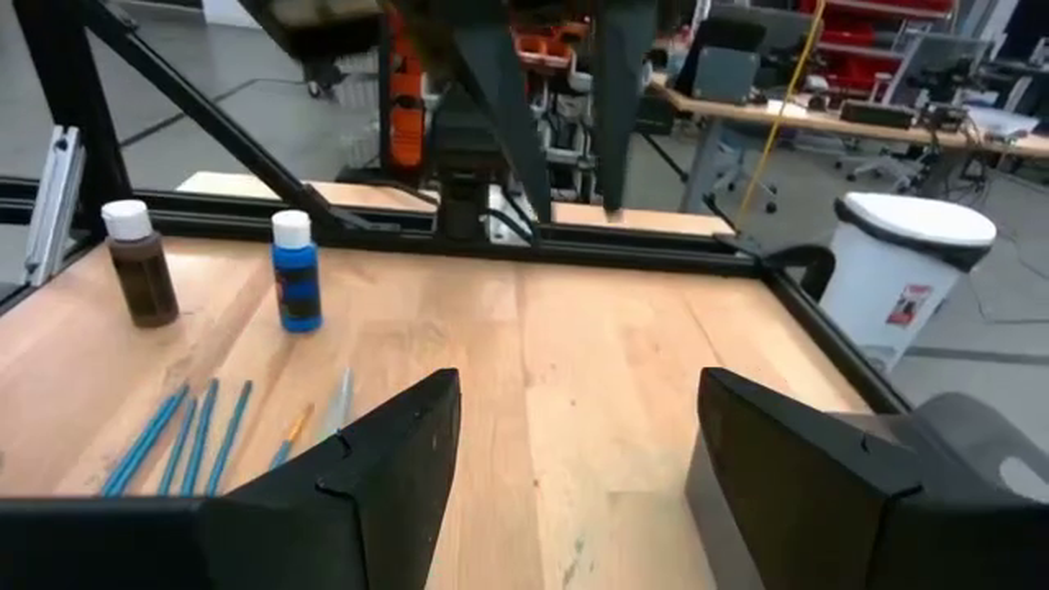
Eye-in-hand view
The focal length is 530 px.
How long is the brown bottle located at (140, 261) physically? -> 102 mm.
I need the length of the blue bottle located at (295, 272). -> 104 mm.
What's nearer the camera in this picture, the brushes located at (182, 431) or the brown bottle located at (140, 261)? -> The brushes.
